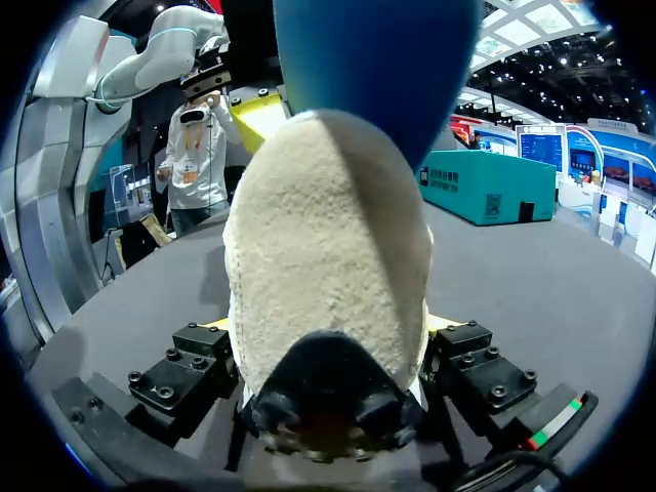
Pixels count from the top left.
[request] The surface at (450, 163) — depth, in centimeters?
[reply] About 41.1 centimeters from the camera.
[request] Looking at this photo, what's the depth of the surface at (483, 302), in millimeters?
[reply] It's roughly 150 millimeters from the lens.
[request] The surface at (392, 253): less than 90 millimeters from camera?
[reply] Yes
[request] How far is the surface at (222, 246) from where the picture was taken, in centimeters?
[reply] I'd say 32.5 centimeters.
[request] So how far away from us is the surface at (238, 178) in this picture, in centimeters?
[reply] Estimated at 239.5 centimeters.
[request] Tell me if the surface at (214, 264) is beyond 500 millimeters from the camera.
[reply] No
